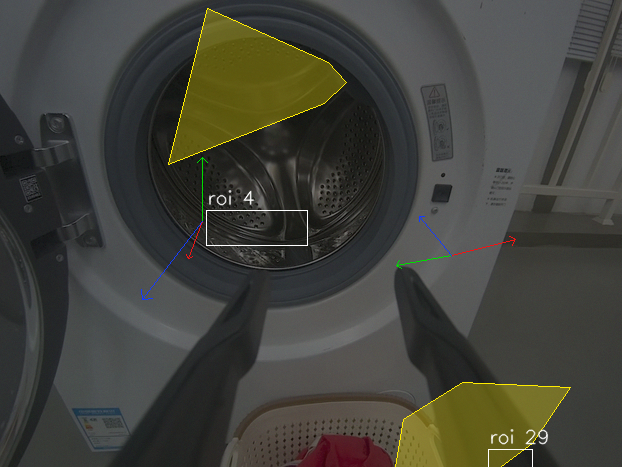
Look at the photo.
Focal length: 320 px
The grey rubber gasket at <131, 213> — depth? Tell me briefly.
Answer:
It's roughly 33.3 centimeters from the lens.
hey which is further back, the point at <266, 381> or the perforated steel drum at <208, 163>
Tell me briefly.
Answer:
The perforated steel drum at <208, 163> is more distant.
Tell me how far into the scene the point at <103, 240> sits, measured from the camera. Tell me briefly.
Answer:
Somewhere near 34.3 centimeters.
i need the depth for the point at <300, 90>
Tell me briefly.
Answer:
Roughly 53.0 centimeters from the viewpoint.
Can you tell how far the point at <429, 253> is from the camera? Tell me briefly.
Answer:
I'd estimate 39.2 centimeters.
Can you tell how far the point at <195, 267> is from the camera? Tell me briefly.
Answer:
Estimated at 37.7 centimeters.
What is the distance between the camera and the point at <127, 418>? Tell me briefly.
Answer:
The depth is 45.5 centimeters.
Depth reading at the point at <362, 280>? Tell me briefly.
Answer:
Around 40.7 centimeters.
